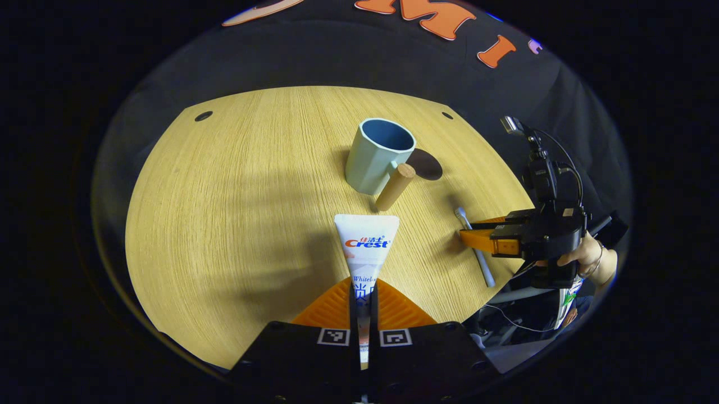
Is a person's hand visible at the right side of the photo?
Yes, a person's hand is visible there.
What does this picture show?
A gripper holds a tube over a wooden table with a mug on it, while a second gripper at the right holds a thin grey stick.
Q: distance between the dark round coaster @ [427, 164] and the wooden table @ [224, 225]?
14.9 in.
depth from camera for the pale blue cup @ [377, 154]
7.7 in.
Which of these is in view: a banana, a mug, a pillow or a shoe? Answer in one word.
Mug
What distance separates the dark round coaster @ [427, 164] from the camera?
13.6 in.
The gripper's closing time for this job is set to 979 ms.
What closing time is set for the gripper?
The gripper's closing time is set to 979 ms.
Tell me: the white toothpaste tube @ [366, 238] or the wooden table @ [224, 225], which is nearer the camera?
The white toothpaste tube.
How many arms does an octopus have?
An octopus has eight arms.
